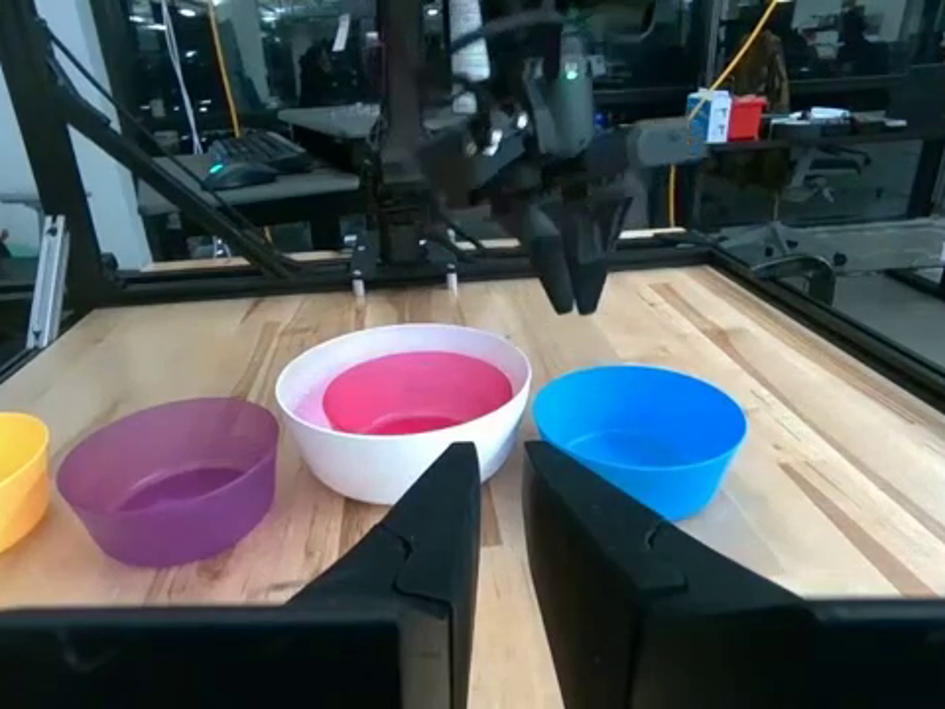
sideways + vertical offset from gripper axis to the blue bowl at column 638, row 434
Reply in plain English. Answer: To line the gripper up with the blue bowl at column 638, row 434 in its own frame, it should move 4.5 inches right and 5.4 inches down.
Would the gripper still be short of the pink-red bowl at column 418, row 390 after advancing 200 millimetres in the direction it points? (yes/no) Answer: yes
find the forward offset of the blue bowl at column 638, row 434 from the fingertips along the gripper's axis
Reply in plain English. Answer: Ignoring sideways offset, the blue bowl at column 638, row 434 is ahead of the fingertips along the approach axis by 10.9 inches.
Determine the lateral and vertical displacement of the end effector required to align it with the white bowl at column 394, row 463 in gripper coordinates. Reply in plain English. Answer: The sideways and vertical offset from the gripper's axis to the white bowl at column 394, row 463 is 1.5 inches left and 4.4 inches down.
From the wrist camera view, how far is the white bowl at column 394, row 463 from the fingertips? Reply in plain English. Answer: From the fingertips, the distance to the white bowl at column 394, row 463 comes to 9.0 inches.
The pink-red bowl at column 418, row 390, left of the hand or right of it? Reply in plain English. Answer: For alignment with the pink-red bowl at column 418, row 390, the direction of travel is left.
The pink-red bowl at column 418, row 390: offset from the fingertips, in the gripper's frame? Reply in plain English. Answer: The fingertips will meet the pink-red bowl at column 418, row 390 after a gripper-frame move of 1.2 inches left, 5.0 inches down and 12.8 inches forward.
